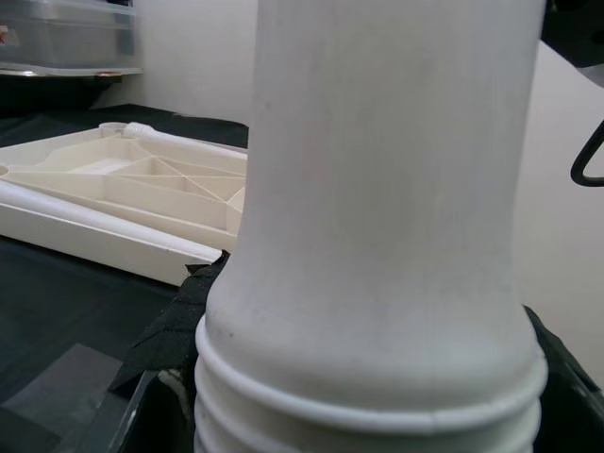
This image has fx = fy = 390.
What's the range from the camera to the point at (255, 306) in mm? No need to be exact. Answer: 59
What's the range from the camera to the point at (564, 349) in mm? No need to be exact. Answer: 71
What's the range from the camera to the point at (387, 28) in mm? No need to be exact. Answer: 55
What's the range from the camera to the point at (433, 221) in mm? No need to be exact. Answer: 59
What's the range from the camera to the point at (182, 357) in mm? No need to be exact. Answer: 61
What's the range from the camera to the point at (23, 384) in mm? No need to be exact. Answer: 234
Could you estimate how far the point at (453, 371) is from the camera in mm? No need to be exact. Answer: 57
